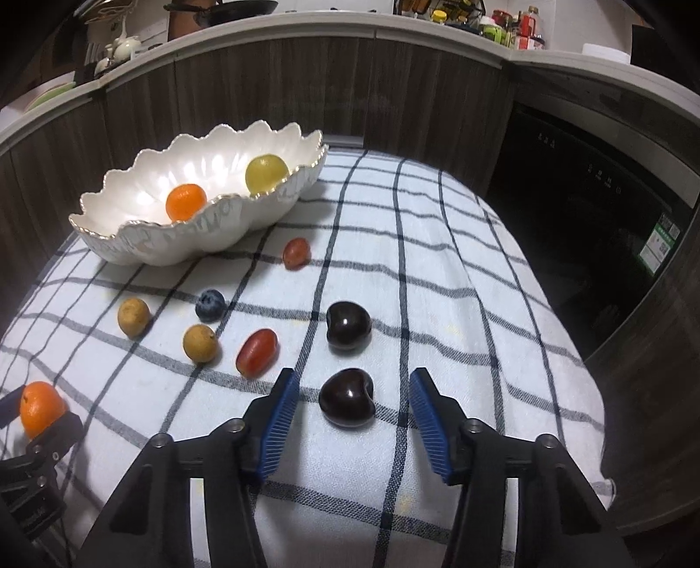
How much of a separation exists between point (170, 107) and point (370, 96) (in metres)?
0.620

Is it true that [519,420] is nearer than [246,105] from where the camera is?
Yes

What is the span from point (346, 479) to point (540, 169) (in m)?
0.663

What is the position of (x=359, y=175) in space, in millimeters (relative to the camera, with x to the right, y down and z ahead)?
(8, -166, 327)

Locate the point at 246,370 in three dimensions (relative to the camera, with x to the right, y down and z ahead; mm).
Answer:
(-57, 36, 133)

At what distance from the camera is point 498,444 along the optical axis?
0.064m

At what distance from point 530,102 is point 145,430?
0.847 meters

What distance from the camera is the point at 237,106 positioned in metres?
0.568

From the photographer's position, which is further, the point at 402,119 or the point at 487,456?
the point at 402,119

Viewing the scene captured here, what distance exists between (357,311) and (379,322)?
25 mm

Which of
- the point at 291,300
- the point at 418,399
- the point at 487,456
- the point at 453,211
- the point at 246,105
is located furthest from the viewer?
the point at 246,105

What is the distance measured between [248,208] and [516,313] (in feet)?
0.671

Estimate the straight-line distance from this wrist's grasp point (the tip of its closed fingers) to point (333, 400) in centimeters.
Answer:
1.8

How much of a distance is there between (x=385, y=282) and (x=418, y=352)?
0.061m

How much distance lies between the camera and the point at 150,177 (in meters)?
0.255

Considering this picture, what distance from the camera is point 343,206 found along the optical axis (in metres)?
0.269

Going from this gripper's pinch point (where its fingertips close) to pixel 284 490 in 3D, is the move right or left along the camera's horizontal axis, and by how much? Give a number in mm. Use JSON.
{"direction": "left", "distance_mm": 33}

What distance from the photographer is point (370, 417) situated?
4.58 inches

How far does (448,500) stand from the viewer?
3.76 inches

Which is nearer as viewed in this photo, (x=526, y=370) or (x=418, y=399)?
(x=418, y=399)

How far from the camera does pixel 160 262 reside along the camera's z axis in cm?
16.0

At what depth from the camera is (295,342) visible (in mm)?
157

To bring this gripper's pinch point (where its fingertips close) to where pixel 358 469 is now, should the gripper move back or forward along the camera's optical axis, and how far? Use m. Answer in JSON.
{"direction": "back", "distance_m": 0.021}

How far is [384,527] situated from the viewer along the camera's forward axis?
0.290ft

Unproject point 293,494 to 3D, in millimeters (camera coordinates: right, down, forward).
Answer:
(-27, 87, 97)

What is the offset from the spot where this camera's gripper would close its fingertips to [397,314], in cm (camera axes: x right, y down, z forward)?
(2.7, -2.9, 4.4)

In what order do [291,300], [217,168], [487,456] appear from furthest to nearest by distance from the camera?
[217,168] → [291,300] → [487,456]
